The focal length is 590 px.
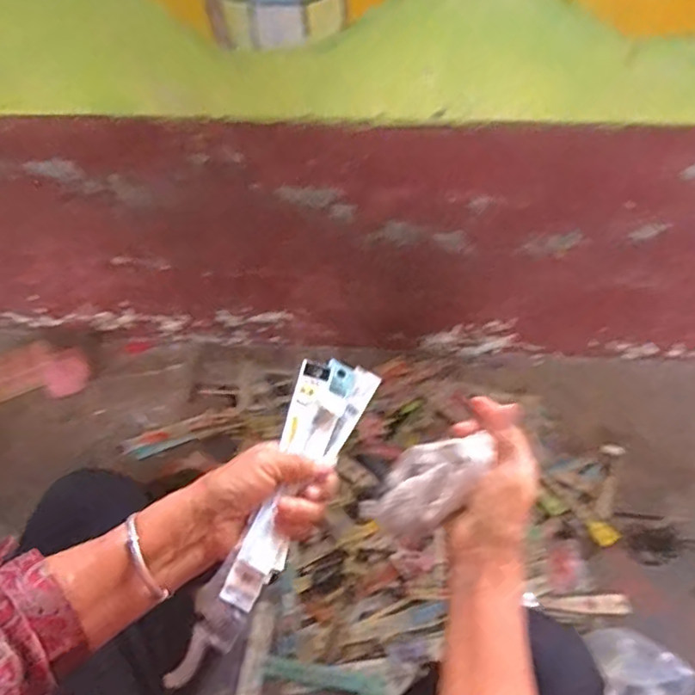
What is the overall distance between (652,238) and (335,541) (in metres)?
0.704

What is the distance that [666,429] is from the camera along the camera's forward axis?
1.105 m

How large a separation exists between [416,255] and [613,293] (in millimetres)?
364

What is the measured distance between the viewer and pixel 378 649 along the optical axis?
836 mm

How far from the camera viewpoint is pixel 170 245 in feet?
3.470

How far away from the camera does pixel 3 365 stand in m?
1.144

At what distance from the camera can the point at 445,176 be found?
3.017 ft

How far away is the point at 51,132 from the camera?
2.906ft

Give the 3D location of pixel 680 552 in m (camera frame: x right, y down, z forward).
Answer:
(0.514, 0.317, 0.918)

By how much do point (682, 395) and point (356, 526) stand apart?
0.686 metres

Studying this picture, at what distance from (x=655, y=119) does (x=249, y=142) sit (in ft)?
1.909

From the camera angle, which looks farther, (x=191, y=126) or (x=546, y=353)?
(x=546, y=353)

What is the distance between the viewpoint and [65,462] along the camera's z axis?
1.053m

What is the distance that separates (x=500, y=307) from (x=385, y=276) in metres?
0.222

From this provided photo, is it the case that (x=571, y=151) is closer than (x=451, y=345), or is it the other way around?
(x=571, y=151)

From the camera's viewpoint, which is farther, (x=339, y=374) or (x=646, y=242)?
(x=646, y=242)

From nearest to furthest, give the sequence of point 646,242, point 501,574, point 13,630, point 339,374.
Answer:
point 13,630 → point 501,574 → point 339,374 → point 646,242

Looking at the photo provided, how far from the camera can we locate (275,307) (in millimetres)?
1153

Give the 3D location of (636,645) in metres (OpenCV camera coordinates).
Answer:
(0.359, 0.369, 0.737)

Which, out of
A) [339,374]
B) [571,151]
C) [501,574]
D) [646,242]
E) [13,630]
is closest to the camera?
[13,630]

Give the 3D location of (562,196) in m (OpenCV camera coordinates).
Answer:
(0.336, -0.236, 0.931)

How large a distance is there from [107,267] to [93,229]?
8.6 centimetres

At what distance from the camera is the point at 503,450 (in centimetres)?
42.5
